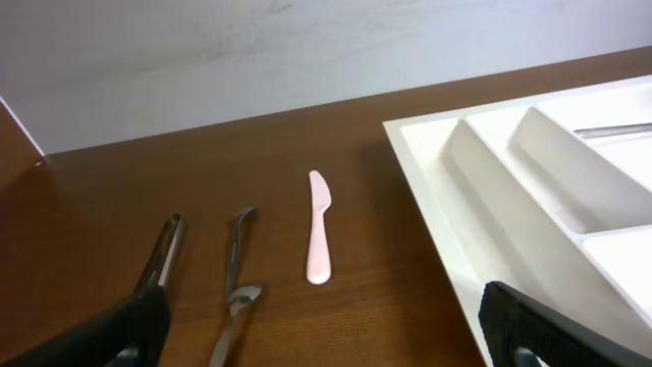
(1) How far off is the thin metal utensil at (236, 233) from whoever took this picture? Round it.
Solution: The depth at the thin metal utensil at (236, 233) is 36cm.
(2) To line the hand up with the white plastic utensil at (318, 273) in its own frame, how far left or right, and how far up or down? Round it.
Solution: Aligning the claw with the white plastic utensil at (318, 273) in the tool frame takes 1cm left and 13cm down.
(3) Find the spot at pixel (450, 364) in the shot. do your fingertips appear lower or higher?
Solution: The fingertips are higher in the shot.
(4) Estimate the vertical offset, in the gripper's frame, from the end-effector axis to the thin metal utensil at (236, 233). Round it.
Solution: The gripper's vertical error to the thin metal utensil at (236, 233), expressed in its own frame, is 13cm down.
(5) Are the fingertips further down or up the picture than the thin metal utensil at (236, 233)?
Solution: The fingertips are further down in the picture.
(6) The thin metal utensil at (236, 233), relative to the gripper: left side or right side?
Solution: The side of the gripper that the thin metal utensil at (236, 233) is on is the left.
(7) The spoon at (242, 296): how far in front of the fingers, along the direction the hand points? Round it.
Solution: The approach depth from the fingertips to the spoon at (242, 296) is about 15cm.
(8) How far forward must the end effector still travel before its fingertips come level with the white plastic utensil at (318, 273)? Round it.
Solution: In the gripper's forward direction, the gap from the tips to the white plastic utensil at (318, 273) measures 16cm.
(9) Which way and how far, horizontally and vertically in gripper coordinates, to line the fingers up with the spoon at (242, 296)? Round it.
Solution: The in-plane displacement from the gripper axis to the spoon at (242, 296) amounts to 7cm left and 14cm down.
